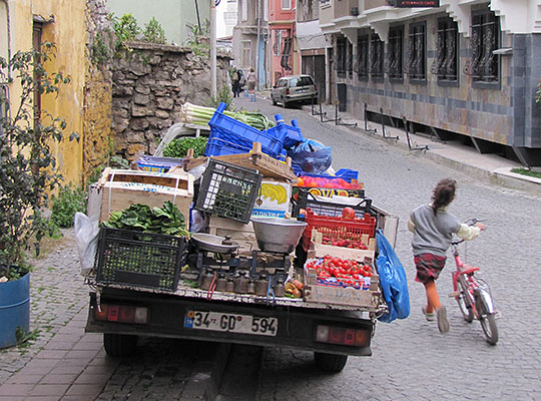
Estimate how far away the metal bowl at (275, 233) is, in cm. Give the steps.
Edge pixels: (251, 221), (306, 225)
Physical size ≈ 39.3 cm
Size in pixels = sqrt((306 - 251)^2 + (225 - 221)^2) = 55 px
Focal length ≈ 800 px
Depth = focal length * physical size / size in pixels = 800 * 39.3 / 55 = 571.6 cm
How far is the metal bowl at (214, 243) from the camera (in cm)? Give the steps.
Edge pixels: (190, 238), (237, 248)
Physical size ≈ 33.5 cm
Size in pixels = sqrt((237 - 190)^2 + (248 - 238)^2) = 48 px
Depth = focal length * physical size / size in pixels = 800 * 33.5 / 48 = 558.3 cm
